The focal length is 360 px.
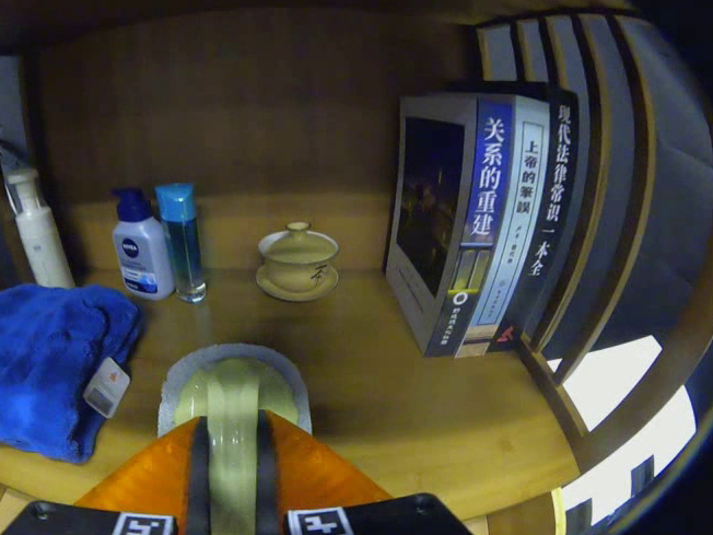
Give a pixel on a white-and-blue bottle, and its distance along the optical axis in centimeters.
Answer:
[141, 251], 31.9 centimeters

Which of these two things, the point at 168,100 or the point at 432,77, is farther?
the point at 432,77

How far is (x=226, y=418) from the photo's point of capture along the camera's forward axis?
0.118 metres

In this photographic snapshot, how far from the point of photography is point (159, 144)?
1.135ft

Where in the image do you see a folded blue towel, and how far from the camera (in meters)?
(25,365), 0.159 meters

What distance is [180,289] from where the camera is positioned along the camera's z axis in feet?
1.174

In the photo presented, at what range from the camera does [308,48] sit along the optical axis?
0.327 metres

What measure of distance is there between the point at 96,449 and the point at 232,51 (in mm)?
452

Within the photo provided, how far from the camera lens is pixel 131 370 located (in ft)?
0.826

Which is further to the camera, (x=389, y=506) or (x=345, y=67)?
(x=345, y=67)

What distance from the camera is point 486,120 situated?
0.723ft

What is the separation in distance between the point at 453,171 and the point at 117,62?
383 millimetres

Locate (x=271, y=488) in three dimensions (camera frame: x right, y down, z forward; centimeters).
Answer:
(-1.7, 6.8, 7.7)

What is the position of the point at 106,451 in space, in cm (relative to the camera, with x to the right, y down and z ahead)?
(-15.9, 15.1, 17.2)

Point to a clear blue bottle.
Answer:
(183, 240)

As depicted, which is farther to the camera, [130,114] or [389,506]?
[130,114]

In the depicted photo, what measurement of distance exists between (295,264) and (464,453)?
0.249 meters

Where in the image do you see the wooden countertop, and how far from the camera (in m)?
[397, 393], 0.278 m

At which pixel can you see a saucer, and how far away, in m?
(310, 295), 0.378 m

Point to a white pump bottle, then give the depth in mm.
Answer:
(38, 240), 272 mm

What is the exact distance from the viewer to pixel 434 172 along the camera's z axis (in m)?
0.302

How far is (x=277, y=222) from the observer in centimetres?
42.5

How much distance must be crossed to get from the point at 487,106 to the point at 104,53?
1.336 ft
